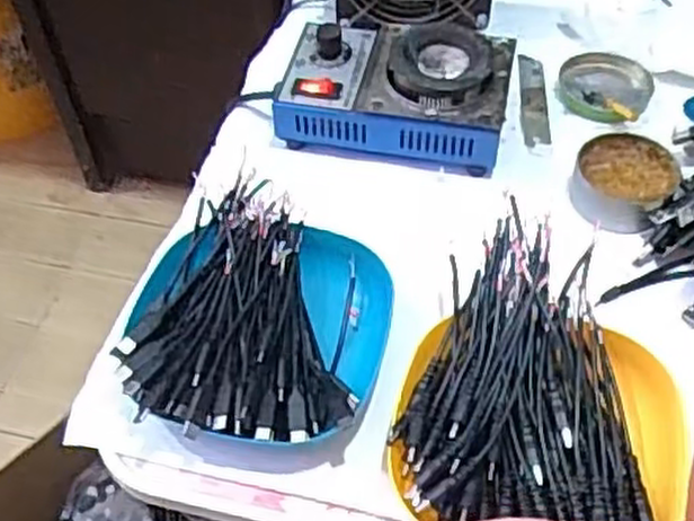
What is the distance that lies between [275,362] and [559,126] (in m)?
0.277

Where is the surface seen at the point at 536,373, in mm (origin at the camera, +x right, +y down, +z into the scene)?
(96, 57, 439)

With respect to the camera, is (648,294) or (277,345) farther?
(648,294)

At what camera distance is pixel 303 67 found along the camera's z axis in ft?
1.923

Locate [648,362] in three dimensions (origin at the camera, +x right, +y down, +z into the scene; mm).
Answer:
(157, 53, 451)

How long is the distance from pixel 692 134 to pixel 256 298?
1.003 ft

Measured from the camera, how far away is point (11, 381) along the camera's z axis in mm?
1085

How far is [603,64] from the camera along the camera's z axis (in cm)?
63.8

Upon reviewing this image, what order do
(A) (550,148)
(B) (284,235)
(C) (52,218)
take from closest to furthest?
(B) (284,235) < (A) (550,148) < (C) (52,218)

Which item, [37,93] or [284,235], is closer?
[284,235]

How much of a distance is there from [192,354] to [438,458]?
0.137m

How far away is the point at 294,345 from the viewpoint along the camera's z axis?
46.5 centimetres

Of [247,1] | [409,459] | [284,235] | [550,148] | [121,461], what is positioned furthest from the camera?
[247,1]

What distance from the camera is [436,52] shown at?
569 mm

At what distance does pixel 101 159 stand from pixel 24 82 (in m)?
0.169

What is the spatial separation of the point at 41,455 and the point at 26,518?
62 millimetres

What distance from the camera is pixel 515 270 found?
18.15 inches

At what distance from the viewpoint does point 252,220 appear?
499 millimetres

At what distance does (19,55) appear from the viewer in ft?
4.043

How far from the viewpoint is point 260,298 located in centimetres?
47.8

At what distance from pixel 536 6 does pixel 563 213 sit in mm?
221

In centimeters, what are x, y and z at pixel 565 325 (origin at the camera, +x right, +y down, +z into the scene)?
(11.4, 3.4, 45.2)

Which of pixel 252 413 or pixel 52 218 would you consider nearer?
pixel 252 413
